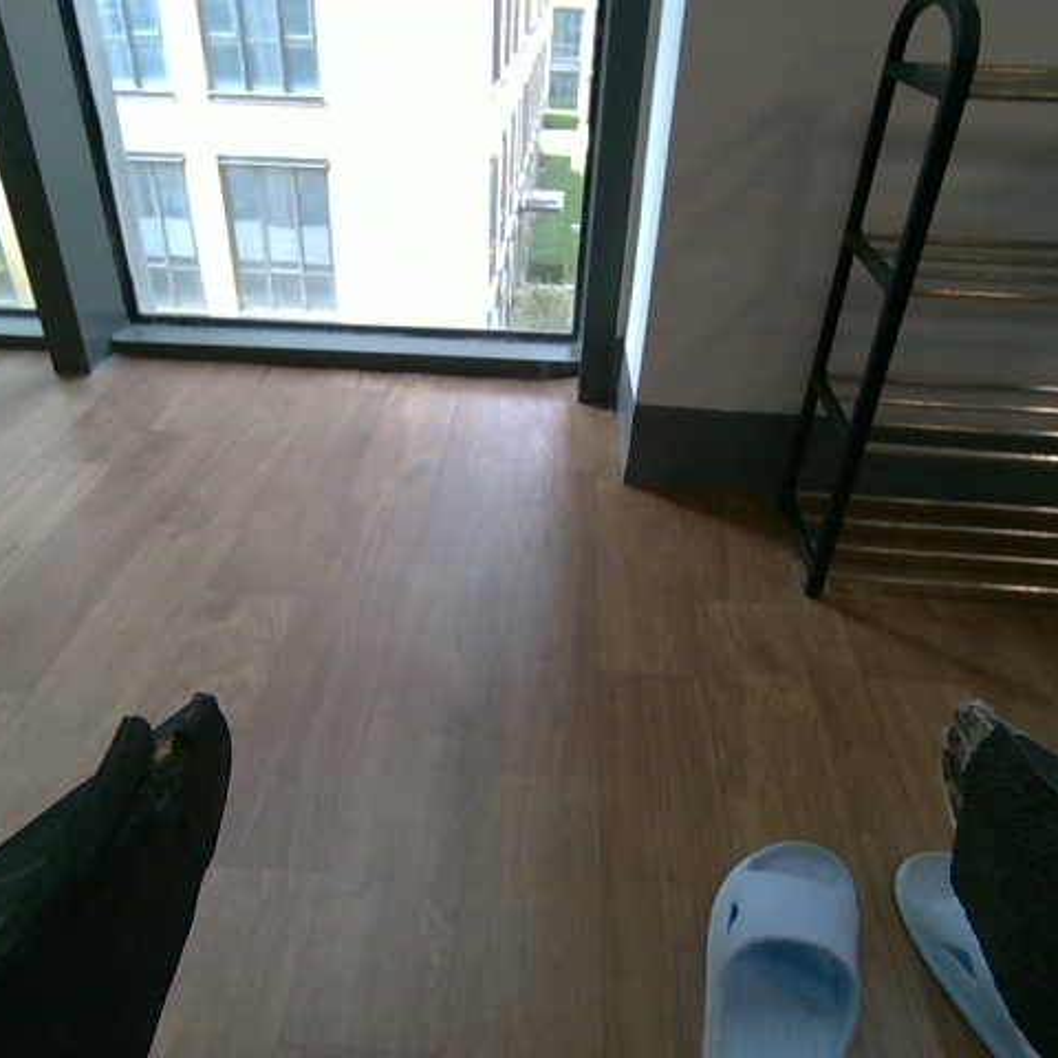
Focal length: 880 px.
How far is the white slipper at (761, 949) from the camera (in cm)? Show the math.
Actual size ~ 8.8 cm
Opposite edges: (708, 949), (856, 949)
Size in the image = 856 - 708 = 148 px
Depth = focal length * actual size / size in the image = 880 * 8.8 / 148 = 52.3 cm
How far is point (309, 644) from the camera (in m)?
0.873
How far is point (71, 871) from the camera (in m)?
0.070
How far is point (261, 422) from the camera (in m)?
1.292
